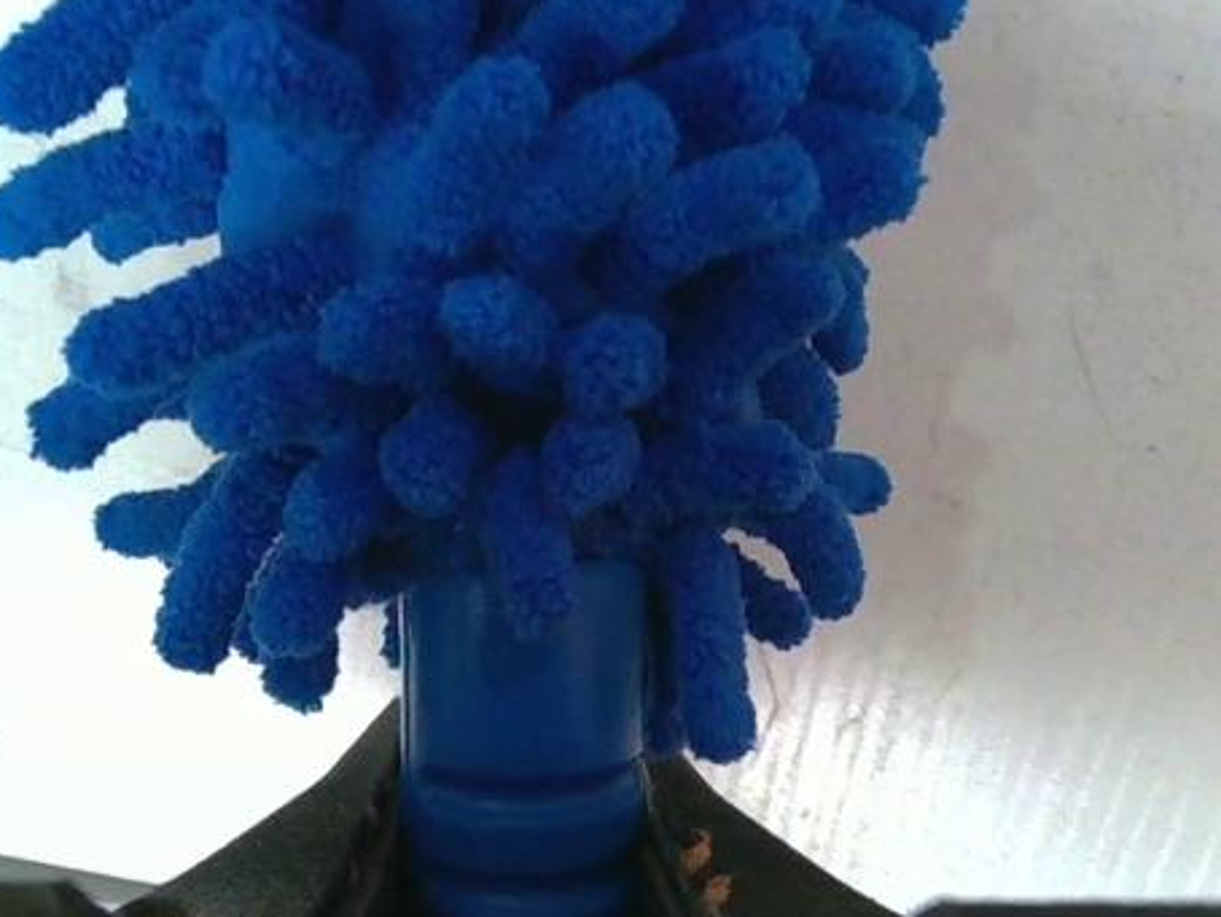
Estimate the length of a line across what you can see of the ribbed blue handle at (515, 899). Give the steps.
Real size ≈ 2.0 cm
Opposite edges: (415, 899), (633, 899)
Apparent size = 633 - 415 = 218 px
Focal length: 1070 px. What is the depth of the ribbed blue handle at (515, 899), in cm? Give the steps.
Depth = focal length * real size / apparent size = 1070 * 2.0 / 218 = 9.8 cm
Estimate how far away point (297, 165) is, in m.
0.084
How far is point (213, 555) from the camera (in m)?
0.090
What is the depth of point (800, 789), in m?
0.181
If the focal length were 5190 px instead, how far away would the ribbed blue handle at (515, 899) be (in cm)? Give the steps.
Depth = focal length * real size / apparent size = 5190 * 2.0 / 218 = 47.6 cm
